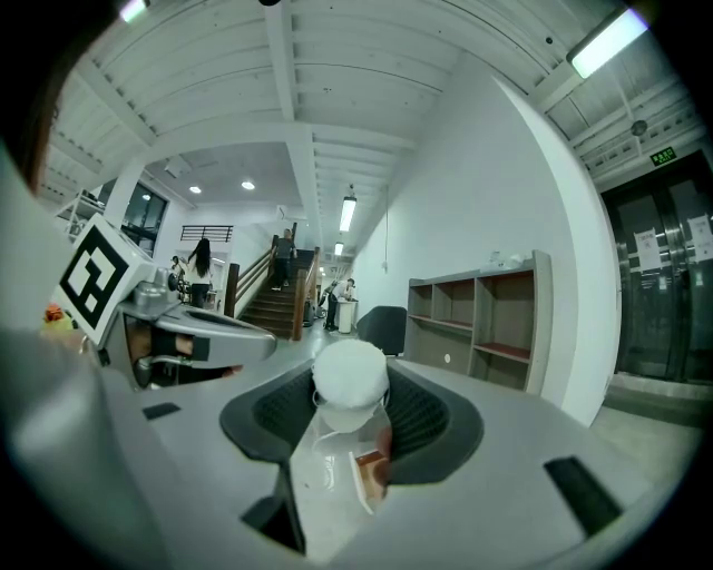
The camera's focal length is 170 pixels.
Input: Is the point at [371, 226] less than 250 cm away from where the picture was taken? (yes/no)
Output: no
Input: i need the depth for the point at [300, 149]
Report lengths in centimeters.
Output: approximately 150.2 cm
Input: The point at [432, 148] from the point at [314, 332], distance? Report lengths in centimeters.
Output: approximately 369.4 cm
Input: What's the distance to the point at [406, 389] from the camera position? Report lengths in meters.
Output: approximately 0.078 m
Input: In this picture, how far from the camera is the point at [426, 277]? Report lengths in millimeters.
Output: approximately 1208 mm
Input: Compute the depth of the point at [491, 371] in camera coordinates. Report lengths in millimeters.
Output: approximately 541 mm
